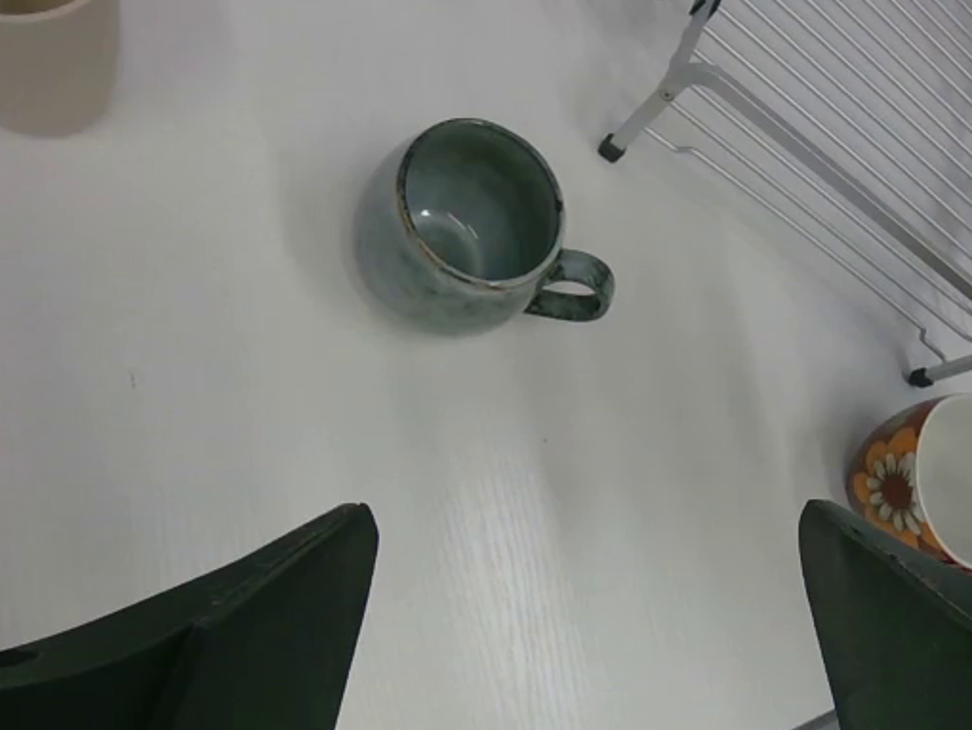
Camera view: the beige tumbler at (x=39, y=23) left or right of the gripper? Left!
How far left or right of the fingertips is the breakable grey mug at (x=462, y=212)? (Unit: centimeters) I'd say 6.4 centimeters to the left.
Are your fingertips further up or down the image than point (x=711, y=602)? The fingertips are further up in the image.
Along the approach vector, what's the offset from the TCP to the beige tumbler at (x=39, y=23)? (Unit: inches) Approx. 7.0 inches.
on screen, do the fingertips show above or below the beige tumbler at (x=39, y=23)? In the image, the fingertips are below the beige tumbler at (x=39, y=23).
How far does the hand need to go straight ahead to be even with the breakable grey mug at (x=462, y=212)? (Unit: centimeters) 24.8 centimeters or so.
